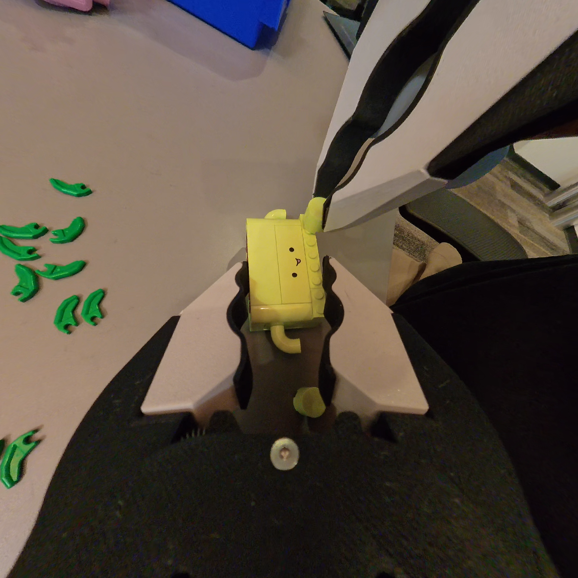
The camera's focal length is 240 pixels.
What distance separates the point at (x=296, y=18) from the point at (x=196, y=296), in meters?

The direct distance between the point at (x=296, y=18) and the point at (x=196, y=296) works out to 0.395 meters.

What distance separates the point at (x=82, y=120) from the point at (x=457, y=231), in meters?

The direct distance between the point at (x=82, y=120) and the point at (x=457, y=231) works out to 0.387 meters.

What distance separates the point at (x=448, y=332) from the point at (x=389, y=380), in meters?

The direct distance between the point at (x=448, y=332) and the point at (x=389, y=380) works out to 0.140 meters.

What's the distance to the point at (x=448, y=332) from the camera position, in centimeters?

The camera sees the point at (x=448, y=332) at a depth of 17.8 centimeters.

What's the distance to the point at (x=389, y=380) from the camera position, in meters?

From the viewpoint of this photo, the point at (x=389, y=380) is 0.070 meters away.

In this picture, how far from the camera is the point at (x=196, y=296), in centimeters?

The distance between the lens and the point at (x=196, y=296) is 14.8 centimeters.

